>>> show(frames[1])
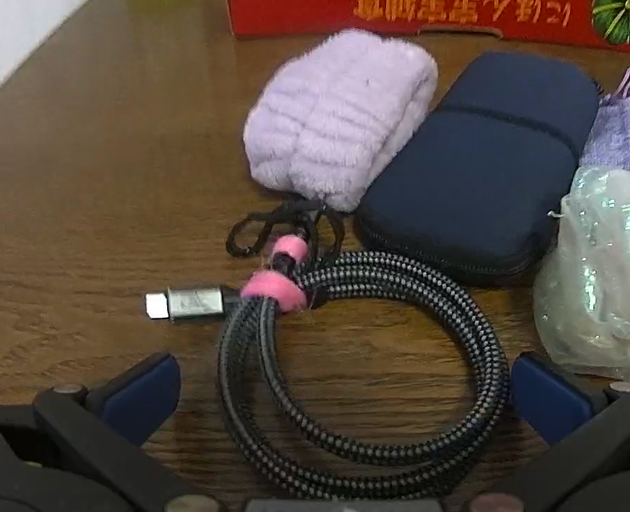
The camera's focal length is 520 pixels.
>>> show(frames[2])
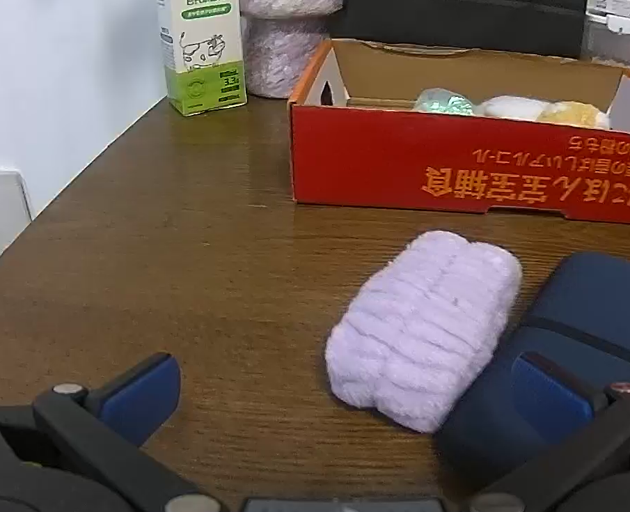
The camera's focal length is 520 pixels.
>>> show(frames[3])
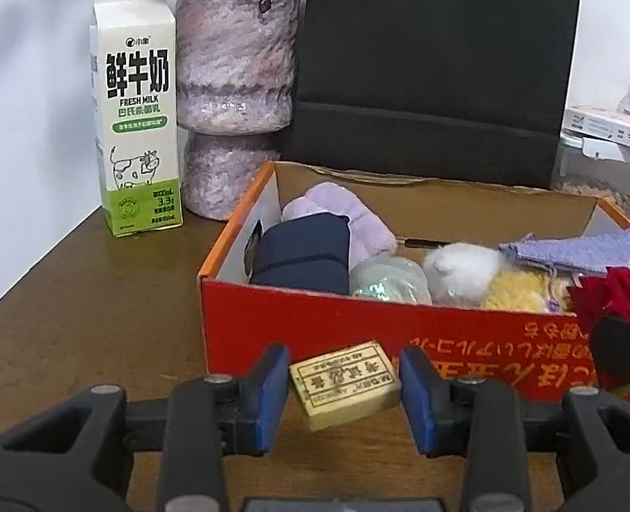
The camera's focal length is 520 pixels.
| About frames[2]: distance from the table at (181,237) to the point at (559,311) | 229 mm. |
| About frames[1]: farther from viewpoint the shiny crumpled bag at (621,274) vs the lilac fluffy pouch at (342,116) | The lilac fluffy pouch. |
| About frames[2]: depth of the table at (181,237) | 326 mm. |
